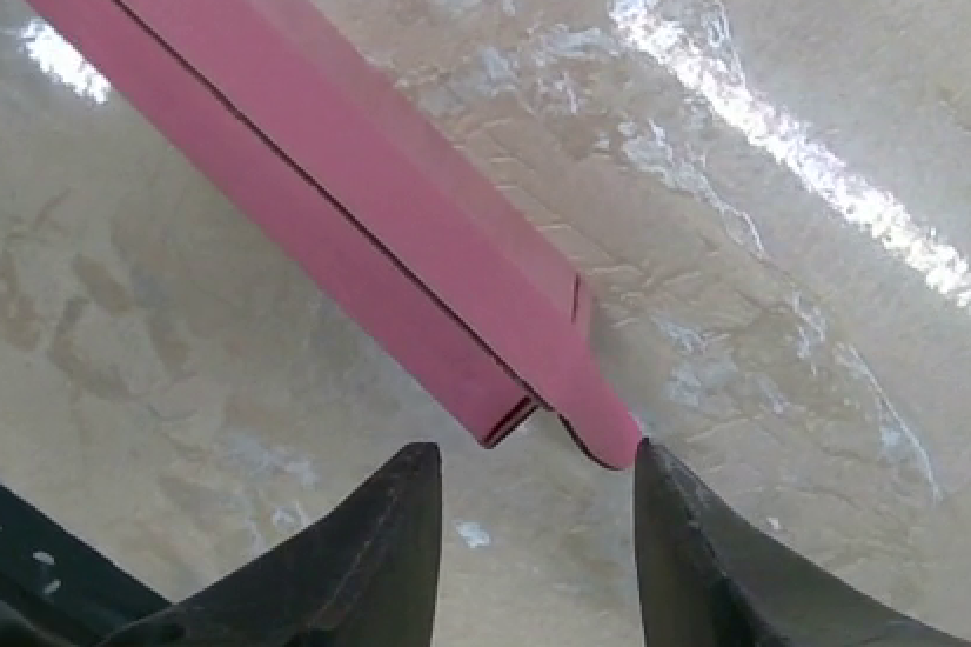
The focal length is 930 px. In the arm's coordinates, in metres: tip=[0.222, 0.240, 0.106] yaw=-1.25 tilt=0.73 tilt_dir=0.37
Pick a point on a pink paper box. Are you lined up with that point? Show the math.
Pink paper box: at (208, 41)
Where the gripper would land if it went straight down: (539, 437)
Error right in the picture: about -0.052 m
Error up in the picture: about 0.067 m
Picture right, in the arm's axes = (cos(yaw), sin(yaw)) = (cos(-1.25), sin(-1.25)) = (0.315, -0.949)
Picture up, in the arm's axes = (-sin(yaw), cos(yaw)) = (0.949, 0.315)
Move = error right * picture right + error up * picture up = -0.052 * (0.315, -0.949) + 0.067 * (0.949, 0.315) = (0.047, 0.070) m
Target = tip + move = (0.222, 0.240) + (0.047, 0.070) = (0.269, 0.310) m
Distance to move = sqrt(0.047^2 + 0.070^2) = 0.084 m
Lined up (within 0.02 m)? 0.084 >= 0.02, so no
